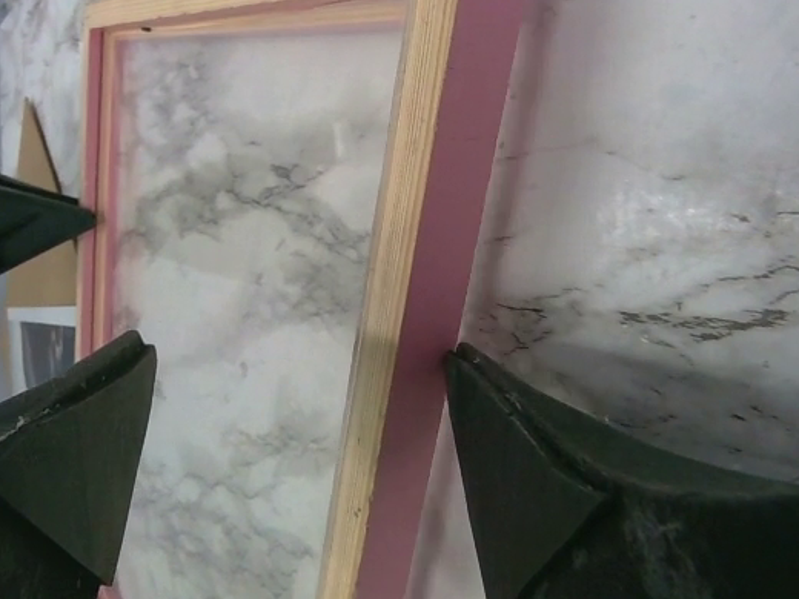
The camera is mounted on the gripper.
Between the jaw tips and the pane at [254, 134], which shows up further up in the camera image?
The pane at [254, 134].
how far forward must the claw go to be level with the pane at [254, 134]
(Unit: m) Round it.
0.13 meters.
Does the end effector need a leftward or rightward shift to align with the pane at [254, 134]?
Left.
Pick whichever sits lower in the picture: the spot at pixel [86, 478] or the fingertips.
The spot at pixel [86, 478].
